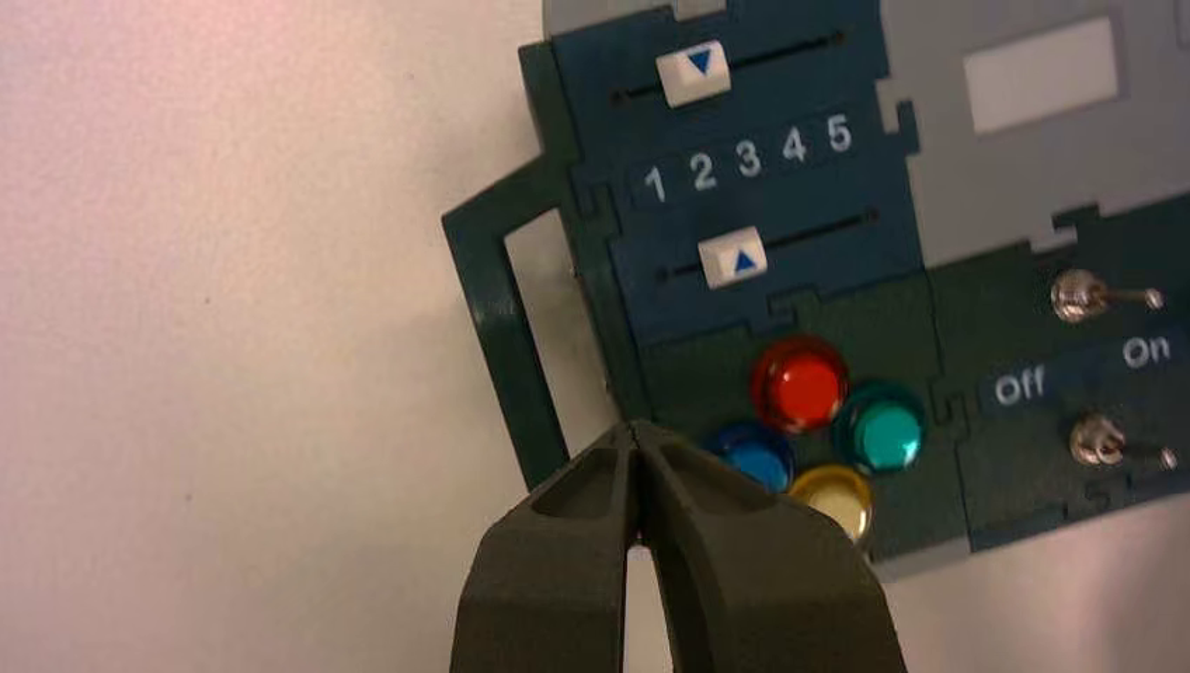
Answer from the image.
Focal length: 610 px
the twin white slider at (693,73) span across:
19 mm
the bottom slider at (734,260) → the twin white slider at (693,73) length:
53 mm
